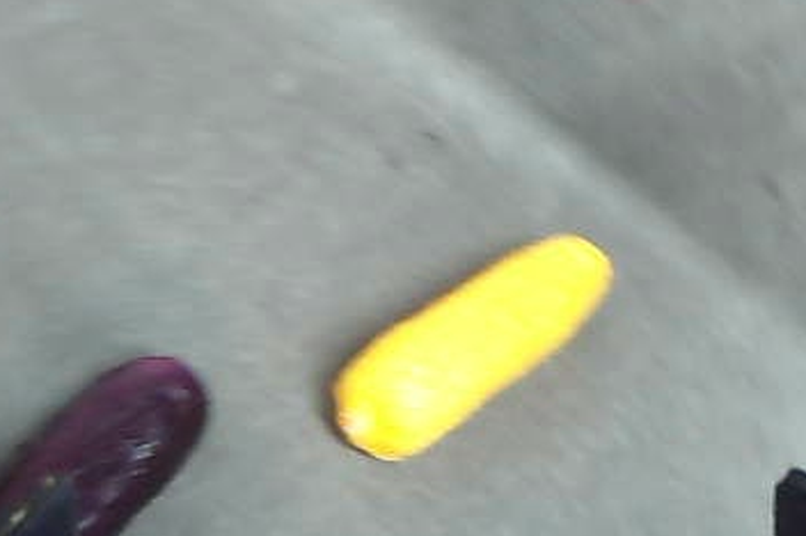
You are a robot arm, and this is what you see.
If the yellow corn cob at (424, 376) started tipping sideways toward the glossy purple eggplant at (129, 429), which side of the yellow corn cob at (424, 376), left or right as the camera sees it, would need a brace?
Left.
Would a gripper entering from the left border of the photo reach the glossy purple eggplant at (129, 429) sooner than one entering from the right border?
Yes.
